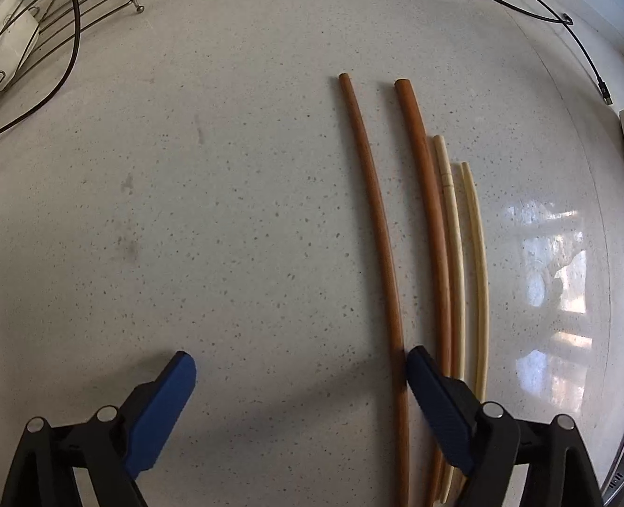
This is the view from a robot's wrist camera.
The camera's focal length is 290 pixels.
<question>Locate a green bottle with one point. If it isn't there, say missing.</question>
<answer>missing</answer>
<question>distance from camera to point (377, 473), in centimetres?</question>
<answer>11.4 cm</answer>
